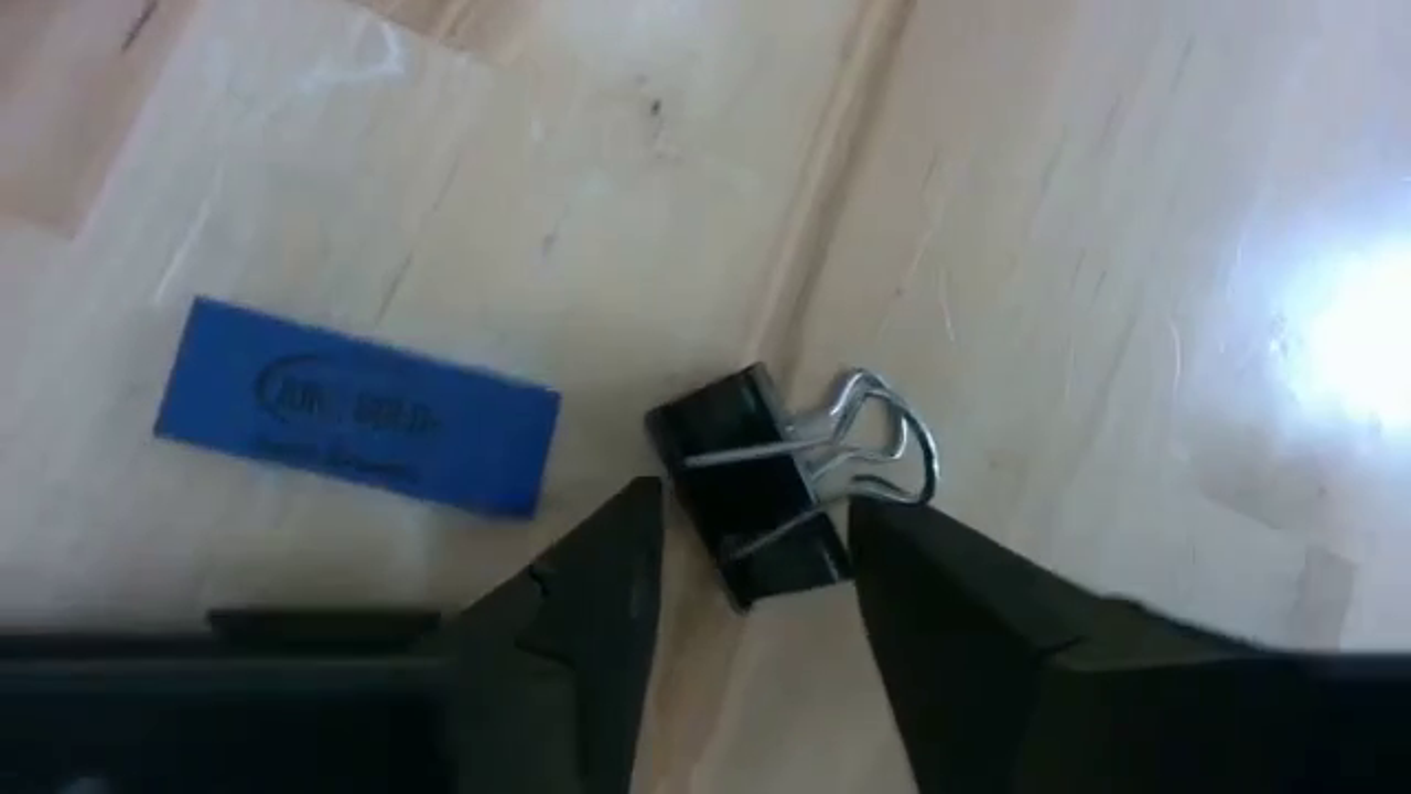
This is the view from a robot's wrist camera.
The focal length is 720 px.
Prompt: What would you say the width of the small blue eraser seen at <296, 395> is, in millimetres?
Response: Maybe 19 millimetres.

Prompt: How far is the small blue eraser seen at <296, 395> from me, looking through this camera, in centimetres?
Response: Somewhere near 9.7 centimetres.

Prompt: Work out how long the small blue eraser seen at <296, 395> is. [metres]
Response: That's around 0.050 metres.

